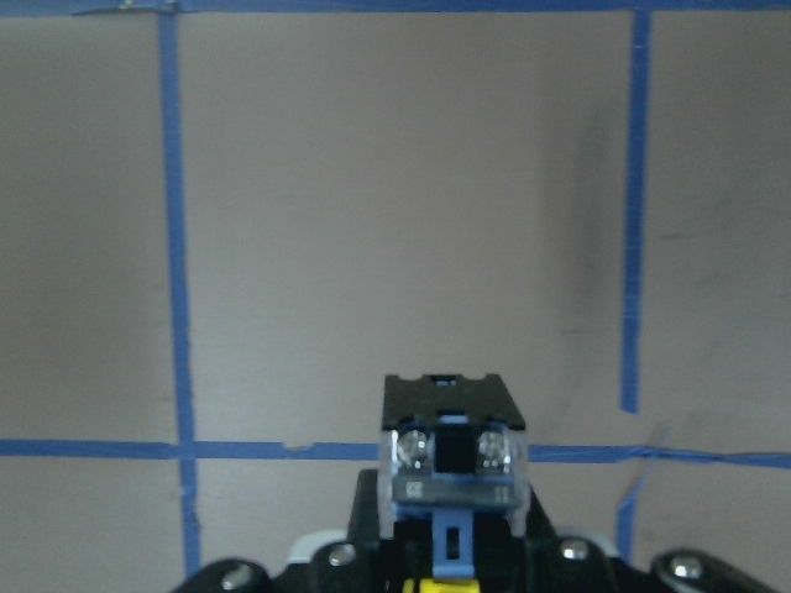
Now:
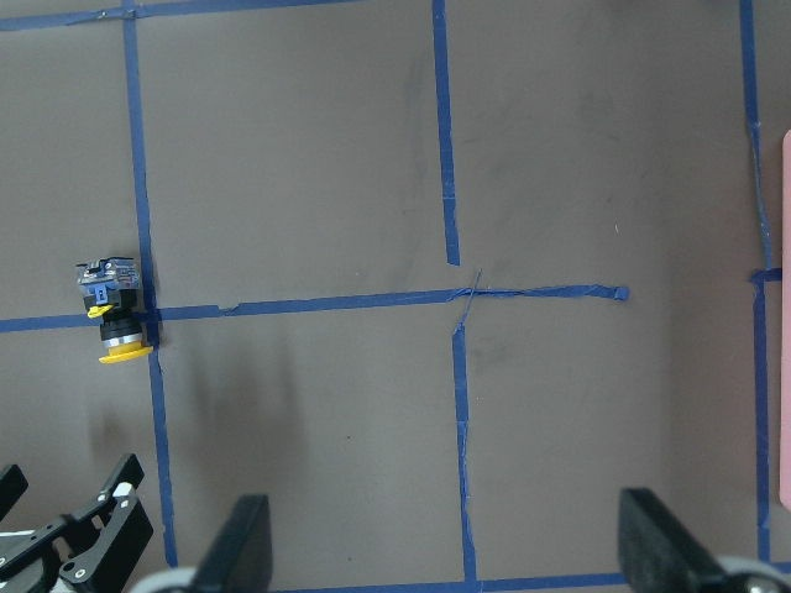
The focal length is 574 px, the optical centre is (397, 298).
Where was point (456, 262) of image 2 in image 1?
[634, 409]
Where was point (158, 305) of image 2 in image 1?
[197, 442]
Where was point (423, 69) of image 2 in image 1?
[612, 124]
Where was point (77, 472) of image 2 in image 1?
out of view
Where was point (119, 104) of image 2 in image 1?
[149, 147]
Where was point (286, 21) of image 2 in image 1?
[409, 37]
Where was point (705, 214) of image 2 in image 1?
out of view
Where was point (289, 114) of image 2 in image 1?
[405, 178]
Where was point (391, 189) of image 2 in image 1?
[547, 299]
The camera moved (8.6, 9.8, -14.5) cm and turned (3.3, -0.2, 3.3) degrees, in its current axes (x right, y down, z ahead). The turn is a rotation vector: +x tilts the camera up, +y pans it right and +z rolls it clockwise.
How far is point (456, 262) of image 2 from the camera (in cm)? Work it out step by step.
Match in image 1: (634, 409)
Lens distortion: small
With the camera's turn undone = (634, 409) rotated by (-3.3, 0.2, -3.3) degrees = (646, 430)
Shift in x = 646 - 456 = 190 px
Pixels from centre = 646 - 397 = 249 px
Depth = (focal length * move right - pixels from centre * move ahead) / shift = (574 * 8.6 - 249 * (-14.5)) / 190 = (4936.4 - (-3610.5)) / 190 = 8546.9 / 190 = 45.0 cm
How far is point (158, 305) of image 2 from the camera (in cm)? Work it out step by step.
Match in image 1: (197, 442)
Lens distortion: small
With the camera's turn undone = (197, 442) rotated by (-3.3, 0.2, -3.3) degrees = (206, 489)
Shift in y = 489 - 305 = 184 px
Pixels from centre = 489 - 298 = 191 px
Depth = (focal length * move down - pixels from centre * move ahead) / shift = (574 * 9.8 - 191 * (-14.5)) / 184 = (5625.2 - (-2769.5)) / 184 = 8394.7 / 184 = 45.6 cm
